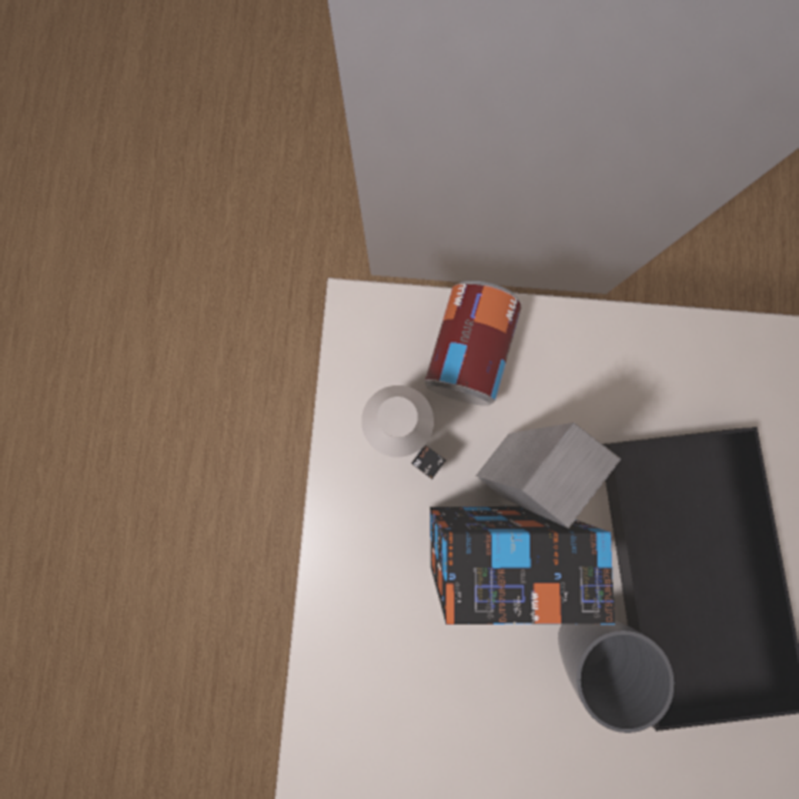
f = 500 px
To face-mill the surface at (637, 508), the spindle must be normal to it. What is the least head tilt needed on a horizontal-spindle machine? ~90°.
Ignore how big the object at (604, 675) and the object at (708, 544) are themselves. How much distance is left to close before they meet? ~0.013 meters.
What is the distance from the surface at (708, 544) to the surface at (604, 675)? ~0.174 meters.
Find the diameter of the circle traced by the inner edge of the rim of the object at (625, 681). ~0.076 meters.
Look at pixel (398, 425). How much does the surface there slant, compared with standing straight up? ~89°.
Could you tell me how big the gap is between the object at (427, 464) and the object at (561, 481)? ~0.040 meters.
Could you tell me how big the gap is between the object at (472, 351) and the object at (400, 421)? ~0.018 meters.
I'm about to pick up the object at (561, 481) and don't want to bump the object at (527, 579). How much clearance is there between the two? ~0.008 meters.
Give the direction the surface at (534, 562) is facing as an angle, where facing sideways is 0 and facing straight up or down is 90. ~90°.
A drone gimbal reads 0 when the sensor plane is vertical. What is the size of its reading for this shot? ~84°.
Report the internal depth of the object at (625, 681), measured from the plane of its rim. ~0.091 meters.
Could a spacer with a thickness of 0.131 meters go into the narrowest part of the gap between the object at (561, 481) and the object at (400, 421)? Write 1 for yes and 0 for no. 0
